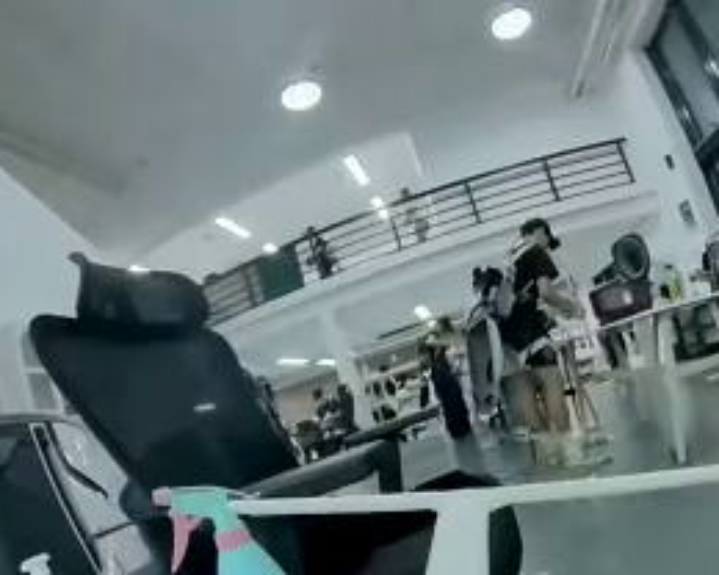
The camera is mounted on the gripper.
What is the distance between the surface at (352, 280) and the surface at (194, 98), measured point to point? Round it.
314 centimetres
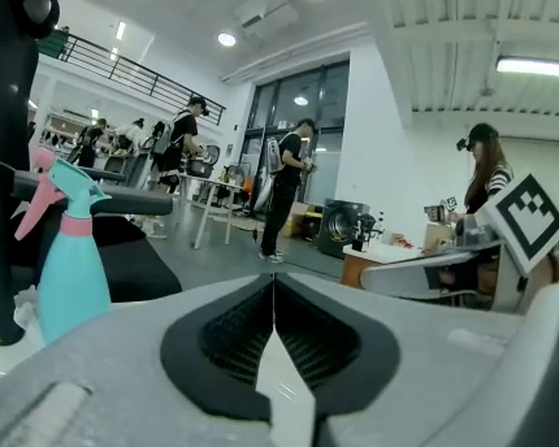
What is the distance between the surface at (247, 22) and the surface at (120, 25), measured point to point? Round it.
343 centimetres
